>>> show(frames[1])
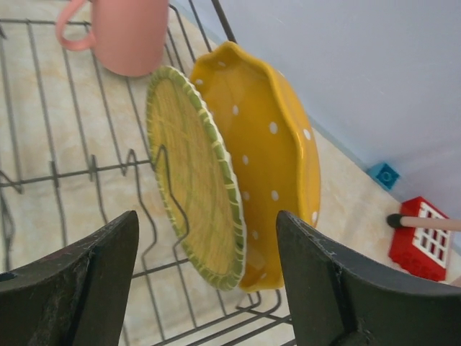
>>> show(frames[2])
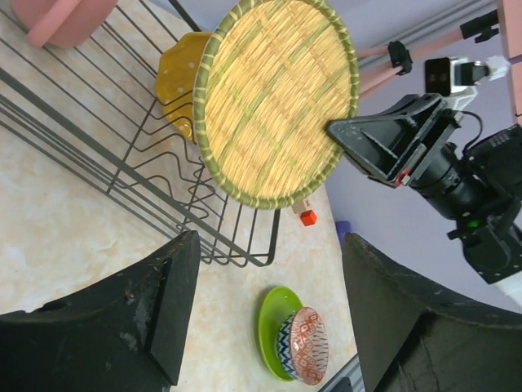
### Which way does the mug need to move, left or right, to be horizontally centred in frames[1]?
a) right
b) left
a)

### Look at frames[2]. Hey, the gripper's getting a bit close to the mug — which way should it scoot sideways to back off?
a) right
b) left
a)

